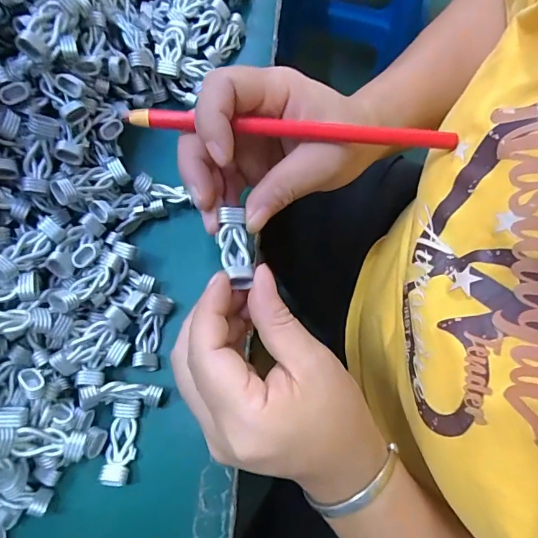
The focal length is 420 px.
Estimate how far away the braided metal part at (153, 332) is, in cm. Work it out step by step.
Edge pixels: (160, 294), (142, 368)
True span across the line of sight ≈ 4.6 cm
Span in the image = √((160 - 142)² + (368 - 294)²) = 76 px
Depth = focal length × true span / span in the image = 420 × 4.6 / 76 = 25.4 cm
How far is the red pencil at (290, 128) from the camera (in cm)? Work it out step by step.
Edge pixels: (123, 116), (457, 142)
True span across the line of sight ≈ 17.1 cm
Span in the image = √((457 - 123)² + (142 - 116)²) = 335 px
Depth = focal length × true span / span in the image = 420 × 17.1 / 335 = 21.4 cm
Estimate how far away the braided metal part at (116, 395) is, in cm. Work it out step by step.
Edge pixels: (79, 395), (164, 391)
True span across the line of sight ≈ 4.8 cm
Span in the image = √((164 - 79)² + (395 - 391)²) = 85 px
Depth = focal length × true span / span in the image = 420 × 4.8 / 85 = 23.7 cm
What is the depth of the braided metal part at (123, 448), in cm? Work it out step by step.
Edge pixels: (130, 401), (113, 487)
True span across the line of sight ≈ 5.0 cm
Span in the image = √((130 - 113)² + (487 - 401)²) = 88 px
Depth = focal length × true span / span in the image = 420 × 5.0 / 88 = 23.9 cm
